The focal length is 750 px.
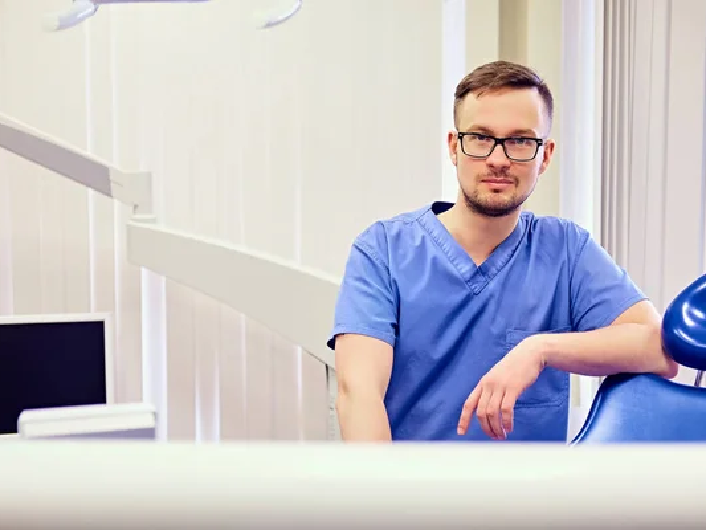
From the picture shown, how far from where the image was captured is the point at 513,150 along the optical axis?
1.19 meters

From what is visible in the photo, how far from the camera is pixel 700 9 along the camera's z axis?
1937 mm

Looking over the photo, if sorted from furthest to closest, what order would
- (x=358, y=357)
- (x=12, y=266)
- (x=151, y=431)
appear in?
(x=12, y=266) → (x=358, y=357) → (x=151, y=431)

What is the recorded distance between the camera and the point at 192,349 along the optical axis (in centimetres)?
263

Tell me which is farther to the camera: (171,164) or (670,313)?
(171,164)

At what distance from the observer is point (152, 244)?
1.95 metres

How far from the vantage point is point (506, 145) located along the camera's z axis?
1.18 meters

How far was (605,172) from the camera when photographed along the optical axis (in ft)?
7.29

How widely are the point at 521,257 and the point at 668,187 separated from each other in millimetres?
971

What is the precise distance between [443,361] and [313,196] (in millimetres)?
1465

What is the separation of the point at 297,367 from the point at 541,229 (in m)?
1.49

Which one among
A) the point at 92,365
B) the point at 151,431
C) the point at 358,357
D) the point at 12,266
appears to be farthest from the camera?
the point at 12,266

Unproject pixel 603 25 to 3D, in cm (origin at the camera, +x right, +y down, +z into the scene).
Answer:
(74, -71, 222)

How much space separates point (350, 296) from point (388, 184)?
155 cm

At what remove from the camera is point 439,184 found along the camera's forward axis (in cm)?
273

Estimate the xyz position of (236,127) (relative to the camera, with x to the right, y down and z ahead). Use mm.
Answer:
(-400, -470, 2559)

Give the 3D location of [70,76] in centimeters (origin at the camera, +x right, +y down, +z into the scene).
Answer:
(-93, -62, 246)

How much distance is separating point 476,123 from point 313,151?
1.47 metres

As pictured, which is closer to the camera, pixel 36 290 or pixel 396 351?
pixel 396 351

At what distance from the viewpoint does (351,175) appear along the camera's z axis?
8.72 feet

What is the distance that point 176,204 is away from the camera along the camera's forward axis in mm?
2569

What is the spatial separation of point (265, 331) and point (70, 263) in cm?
70

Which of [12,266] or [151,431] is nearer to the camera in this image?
[151,431]
